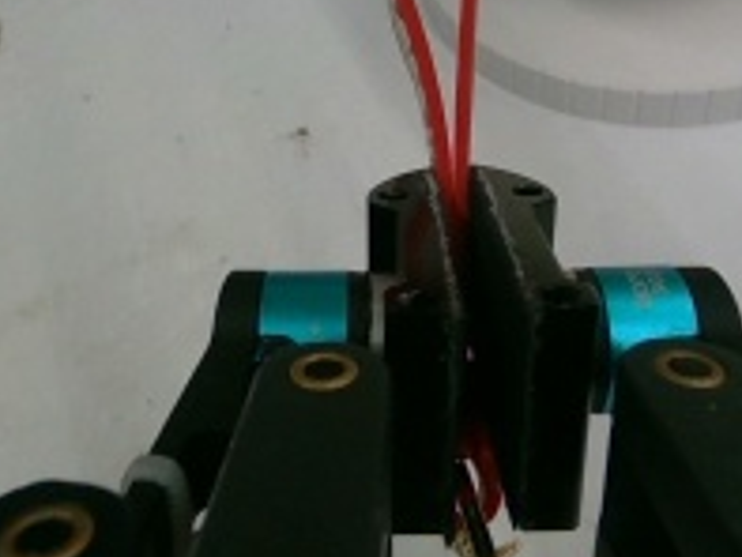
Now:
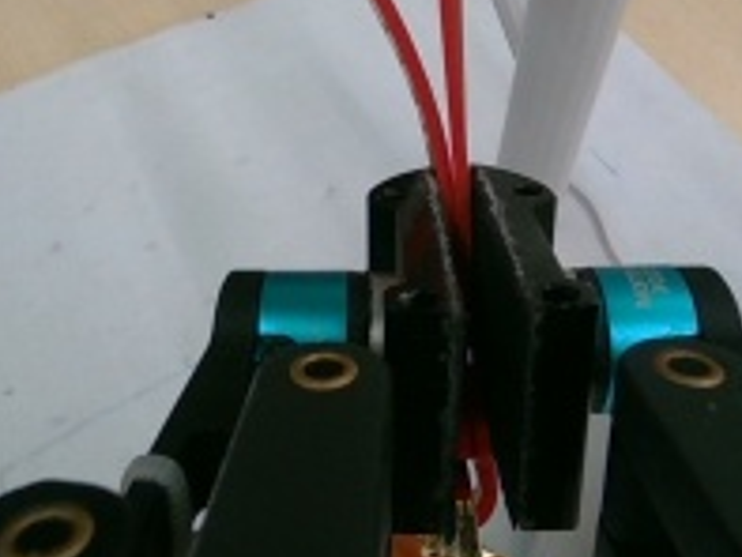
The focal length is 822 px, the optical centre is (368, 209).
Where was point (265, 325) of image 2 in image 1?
on the gripper
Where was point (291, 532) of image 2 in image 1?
on the gripper
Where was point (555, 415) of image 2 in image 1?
on the gripper
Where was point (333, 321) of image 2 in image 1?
on the gripper
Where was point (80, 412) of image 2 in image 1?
out of view
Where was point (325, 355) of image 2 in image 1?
on the gripper
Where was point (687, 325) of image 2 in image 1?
on the gripper
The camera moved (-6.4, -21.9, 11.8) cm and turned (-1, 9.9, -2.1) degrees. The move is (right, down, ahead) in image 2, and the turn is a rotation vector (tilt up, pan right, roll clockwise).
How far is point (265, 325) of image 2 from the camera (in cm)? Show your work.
Match in image 1: it moves with the camera, so can't triangulate
Depth by eye ≈ 8.6 cm
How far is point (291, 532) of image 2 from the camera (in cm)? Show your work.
Match in image 1: it moves with the camera, so can't triangulate
Depth by eye ≈ 5.2 cm
